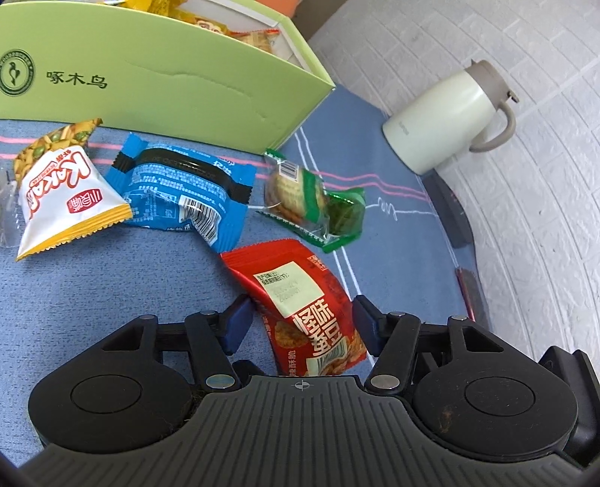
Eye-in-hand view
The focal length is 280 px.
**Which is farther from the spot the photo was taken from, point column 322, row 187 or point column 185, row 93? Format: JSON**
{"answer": "point column 322, row 187"}

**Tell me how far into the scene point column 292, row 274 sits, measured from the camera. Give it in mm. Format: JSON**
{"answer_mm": 149}

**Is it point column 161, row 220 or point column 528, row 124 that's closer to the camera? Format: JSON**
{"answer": "point column 161, row 220"}

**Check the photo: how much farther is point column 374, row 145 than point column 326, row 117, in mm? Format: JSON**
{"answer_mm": 60}

